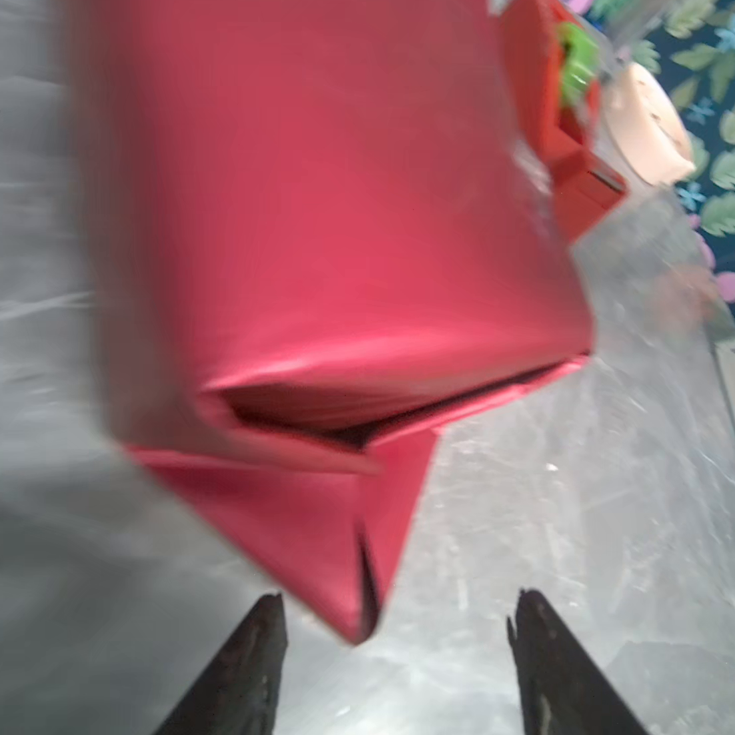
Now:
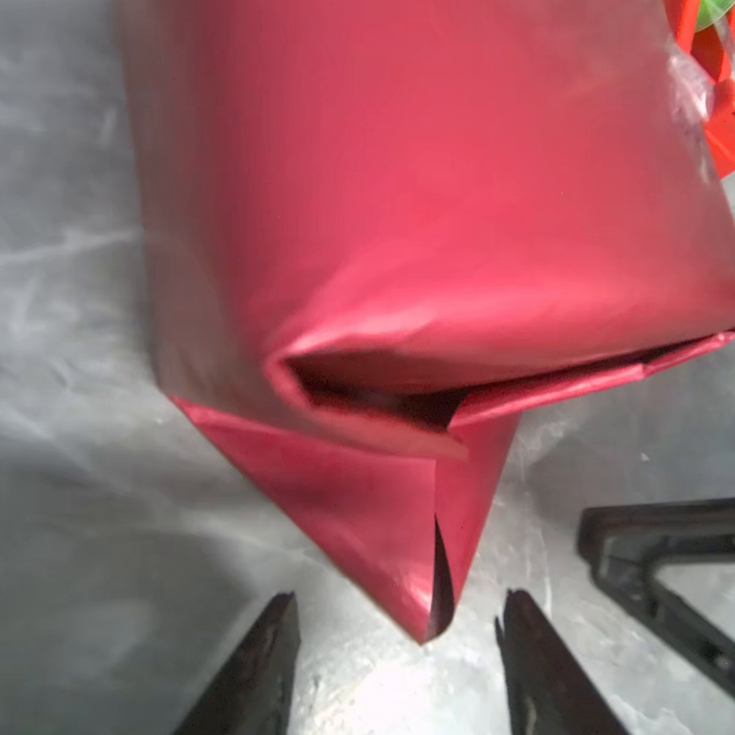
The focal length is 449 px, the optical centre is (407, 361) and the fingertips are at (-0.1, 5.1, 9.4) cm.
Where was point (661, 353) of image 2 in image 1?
[533, 375]
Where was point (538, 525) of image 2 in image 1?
[451, 533]
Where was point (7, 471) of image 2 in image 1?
out of view
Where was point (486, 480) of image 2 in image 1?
[406, 496]
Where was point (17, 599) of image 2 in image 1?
out of view
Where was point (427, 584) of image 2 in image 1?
[353, 591]
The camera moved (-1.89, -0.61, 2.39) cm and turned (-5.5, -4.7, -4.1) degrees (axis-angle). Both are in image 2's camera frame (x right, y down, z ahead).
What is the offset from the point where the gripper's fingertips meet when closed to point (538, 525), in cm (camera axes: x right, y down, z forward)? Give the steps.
Match in image 1: (451, 533)
Lens distortion: small
Without the rotation = (451, 533) rotated by (5.5, 4.7, 4.1) degrees = (476, 491)
Parallax in x = 476 - 538 = -62 px
Pixels from centre = 476 - 407 = 69 px
Depth = (focal length · move right - pixels from centre · move ahead) / parallax = (449 · (-1.89) - 69 · 2.39) / (-62) = (-848.61 - 164.91) / (-62) = -1013.52 / (-62) = 16.3 cm
Right of the camera ≈ 4.8 cm
Down from the camera ≈ 5.6 cm
From the fingertips = (right, down, depth) - fingertips = (4.8, 5.6, 16.3) - (-0.1, 5.1, 9.4) = (4.9, 0.5, 6.9) cm
Between the fingers? no
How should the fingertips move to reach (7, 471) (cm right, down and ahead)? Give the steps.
Match in image 1: out of view, so can't triangulate
Depth ≈ 8.8 cm
Right of the camera ≈ -7.9 cm
Down from the camera ≈ 2.0 cm
From the fingertips = (right, down, depth) - fingertips = (-7.9, 2.0, 8.8) - (-0.1, 5.1, 9.4) = (-7.8, -3.1, -0.6) cm
Between the fingers? no
